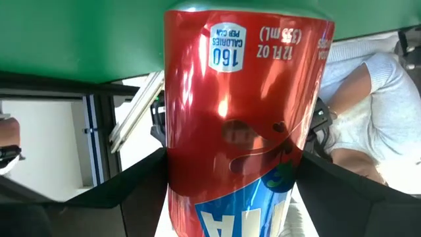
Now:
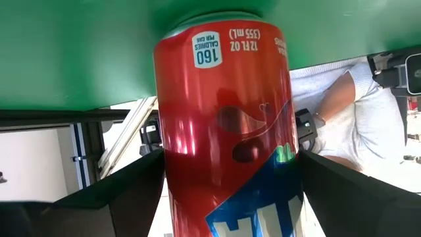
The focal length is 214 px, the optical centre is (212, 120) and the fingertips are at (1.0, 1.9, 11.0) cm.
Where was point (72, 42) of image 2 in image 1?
out of view
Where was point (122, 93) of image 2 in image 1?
[133, 66]
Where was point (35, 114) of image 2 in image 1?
[47, 80]
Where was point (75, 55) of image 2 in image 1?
out of view
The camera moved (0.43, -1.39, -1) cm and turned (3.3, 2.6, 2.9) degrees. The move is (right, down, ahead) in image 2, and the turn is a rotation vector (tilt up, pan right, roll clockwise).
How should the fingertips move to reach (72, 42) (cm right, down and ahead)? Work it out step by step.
Match in image 1: out of view, so can't triangulate
Depth by eye: about 9.0 cm
Right of the camera = (x - centre x) * depth / focal length = (72 - 212) * 9.0 / 214 = -5.9 cm
Down from the camera = (y - centre y) * depth / focal length = (42 - 120) * 9.0 / 214 = -3.3 cm
Offset = (right, down, depth) - fingertips = (-5.9, -3.3, 9.0) - (1.0, 1.9, 11.0) = (-6.9, -5.2, -2.0) cm
If I closed now, would that point be between the fingertips? no
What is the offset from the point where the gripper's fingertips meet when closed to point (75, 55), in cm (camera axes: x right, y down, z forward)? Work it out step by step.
Match in image 1: out of view, so can't triangulate
Depth by eye: about 10.5 cm
Right of the camera = (x - centre x) * depth / focal length = (75 - 212) * 10.5 / 214 = -6.7 cm
Down from the camera = (y - centre y) * depth / focal length = (55 - 120) * 10.5 / 214 = -3.2 cm
Offset = (right, down, depth) - fingertips = (-6.7, -3.2, 10.5) - (1.0, 1.9, 11.0) = (-7.7, -5.1, -0.5) cm
If I closed now, would that point be between the fingertips? no
